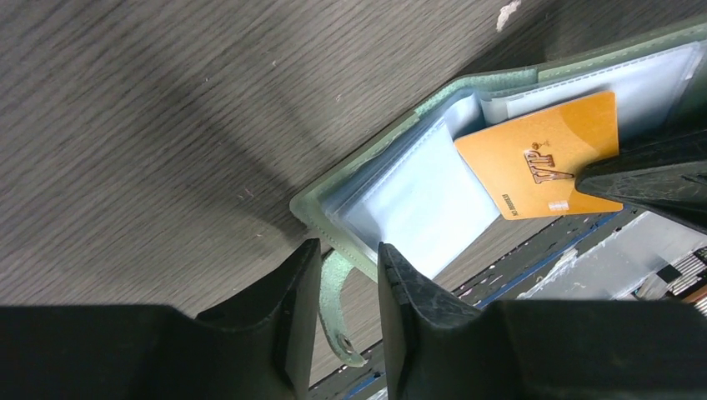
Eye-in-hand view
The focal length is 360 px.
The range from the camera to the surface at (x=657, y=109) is 127 mm.
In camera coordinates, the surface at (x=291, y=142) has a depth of 116 mm.
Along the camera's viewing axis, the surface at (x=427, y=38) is 112 mm out.
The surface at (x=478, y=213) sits 184 mm from the camera.
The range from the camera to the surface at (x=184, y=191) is 111 mm.
